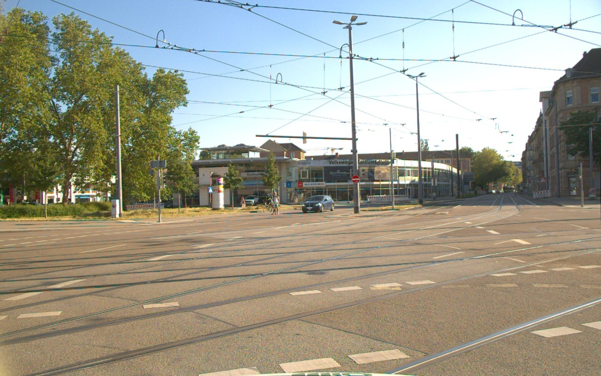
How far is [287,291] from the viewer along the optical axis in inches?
320

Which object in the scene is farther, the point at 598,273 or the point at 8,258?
the point at 8,258

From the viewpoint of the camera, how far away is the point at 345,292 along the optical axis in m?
7.86

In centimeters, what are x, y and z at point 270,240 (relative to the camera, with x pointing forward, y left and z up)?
(1753, 121, -184)

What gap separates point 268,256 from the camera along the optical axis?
42.5 feet

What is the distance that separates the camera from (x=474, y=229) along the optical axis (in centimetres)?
1956

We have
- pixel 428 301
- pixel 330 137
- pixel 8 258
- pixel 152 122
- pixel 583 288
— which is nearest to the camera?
pixel 428 301

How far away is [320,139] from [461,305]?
32.5 meters

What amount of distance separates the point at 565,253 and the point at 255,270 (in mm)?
7237

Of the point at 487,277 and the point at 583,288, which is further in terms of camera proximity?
the point at 487,277

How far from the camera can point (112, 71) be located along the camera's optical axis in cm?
5676

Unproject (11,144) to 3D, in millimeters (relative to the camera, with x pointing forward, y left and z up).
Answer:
(48629, 28262, 3660)

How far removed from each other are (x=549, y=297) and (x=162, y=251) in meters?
11.0

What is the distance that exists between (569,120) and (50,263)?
2418 inches

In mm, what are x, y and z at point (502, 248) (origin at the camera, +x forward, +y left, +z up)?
(13102, -5106, -1575)

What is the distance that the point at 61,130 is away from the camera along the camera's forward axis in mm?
48940

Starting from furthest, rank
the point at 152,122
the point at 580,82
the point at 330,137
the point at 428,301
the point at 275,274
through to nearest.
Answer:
the point at 580,82 > the point at 152,122 > the point at 330,137 > the point at 275,274 > the point at 428,301

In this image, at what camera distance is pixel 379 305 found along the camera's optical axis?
22.7 ft

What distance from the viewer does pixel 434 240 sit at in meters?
15.7

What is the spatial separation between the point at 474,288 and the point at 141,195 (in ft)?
193

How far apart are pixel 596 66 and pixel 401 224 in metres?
58.9

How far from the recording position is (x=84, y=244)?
18472 millimetres

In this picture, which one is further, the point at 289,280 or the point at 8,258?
the point at 8,258
